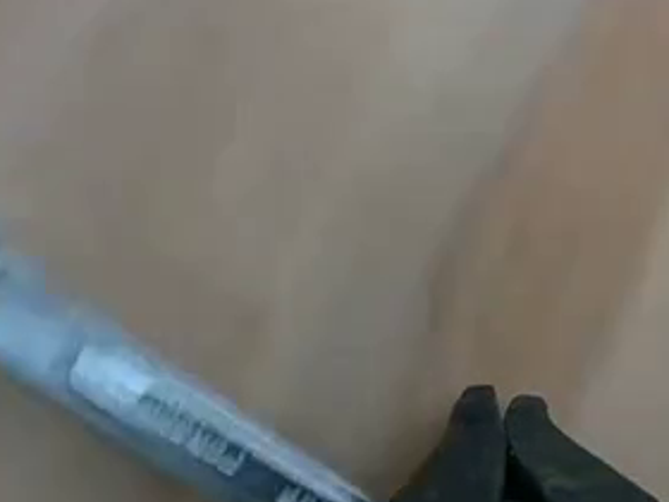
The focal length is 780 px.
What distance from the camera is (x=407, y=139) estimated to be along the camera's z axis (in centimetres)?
11.2

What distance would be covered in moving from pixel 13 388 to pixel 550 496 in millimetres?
64

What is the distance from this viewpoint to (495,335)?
4.15 inches

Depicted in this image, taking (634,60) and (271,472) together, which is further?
(634,60)

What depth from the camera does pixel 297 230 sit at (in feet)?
0.348

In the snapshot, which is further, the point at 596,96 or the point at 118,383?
the point at 596,96

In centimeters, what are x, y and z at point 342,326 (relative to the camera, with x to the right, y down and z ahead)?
(0.1, 1.0, 10.3)

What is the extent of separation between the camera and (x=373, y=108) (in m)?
0.113

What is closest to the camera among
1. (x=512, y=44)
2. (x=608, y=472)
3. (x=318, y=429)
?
(x=608, y=472)

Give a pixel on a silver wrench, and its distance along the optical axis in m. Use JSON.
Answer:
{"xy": [94, 376], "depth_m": 0.094}

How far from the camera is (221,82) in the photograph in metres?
0.111

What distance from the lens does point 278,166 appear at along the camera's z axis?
10.9 centimetres

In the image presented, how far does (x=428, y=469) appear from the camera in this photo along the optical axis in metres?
0.081

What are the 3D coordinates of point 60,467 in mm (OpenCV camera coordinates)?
(-32, 26, 94)

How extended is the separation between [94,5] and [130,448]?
6.0 cm

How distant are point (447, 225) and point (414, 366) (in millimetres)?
21

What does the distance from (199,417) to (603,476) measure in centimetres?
4.7

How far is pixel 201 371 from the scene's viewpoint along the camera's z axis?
0.325 ft
